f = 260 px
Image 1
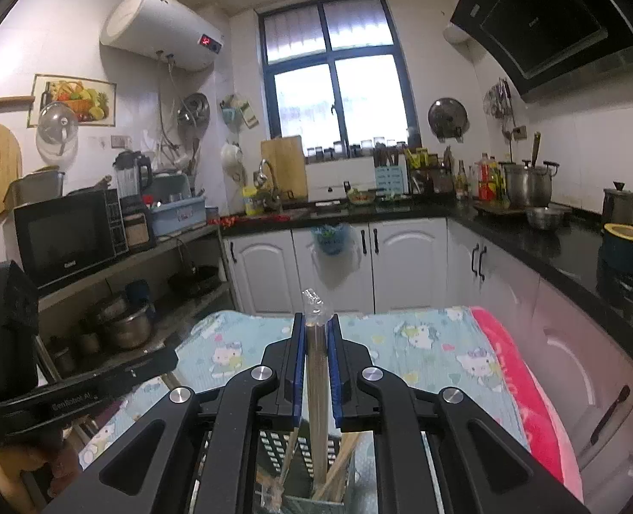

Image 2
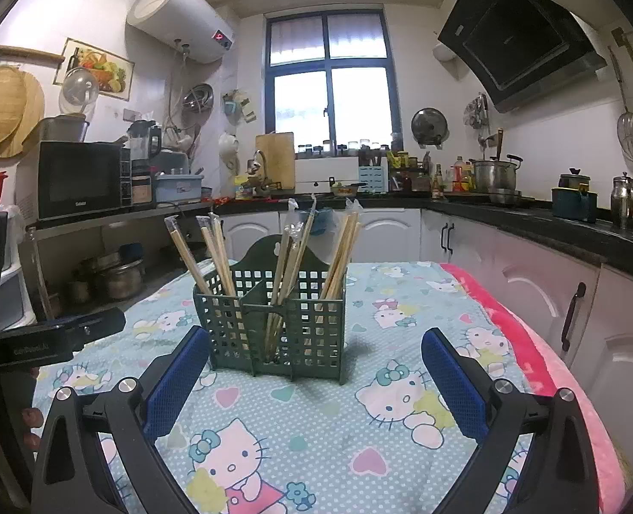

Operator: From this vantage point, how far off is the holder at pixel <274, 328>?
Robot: Around 0.29 m.
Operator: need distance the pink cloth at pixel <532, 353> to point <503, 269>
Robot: Around 0.37 m.
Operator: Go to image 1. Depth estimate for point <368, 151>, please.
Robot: Around 1.76 m.
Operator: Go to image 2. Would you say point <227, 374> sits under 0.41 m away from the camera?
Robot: Yes.
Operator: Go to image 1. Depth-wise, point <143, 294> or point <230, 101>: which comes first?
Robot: Point <143, 294>.
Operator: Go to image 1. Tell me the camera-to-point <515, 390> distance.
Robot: Around 0.30 m.
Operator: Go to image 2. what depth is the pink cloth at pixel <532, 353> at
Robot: Around 0.26 m.
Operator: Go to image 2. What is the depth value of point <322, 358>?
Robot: Around 0.28 m.
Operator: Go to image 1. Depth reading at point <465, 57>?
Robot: Around 1.30 m.
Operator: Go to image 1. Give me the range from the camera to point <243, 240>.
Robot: Around 1.47 m.
